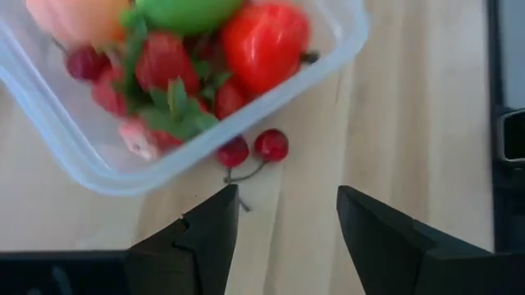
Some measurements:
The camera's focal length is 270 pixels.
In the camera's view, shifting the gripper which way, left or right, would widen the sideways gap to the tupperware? Right
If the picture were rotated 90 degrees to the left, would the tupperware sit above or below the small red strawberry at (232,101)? Below
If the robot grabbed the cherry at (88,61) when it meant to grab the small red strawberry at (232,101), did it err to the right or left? Left
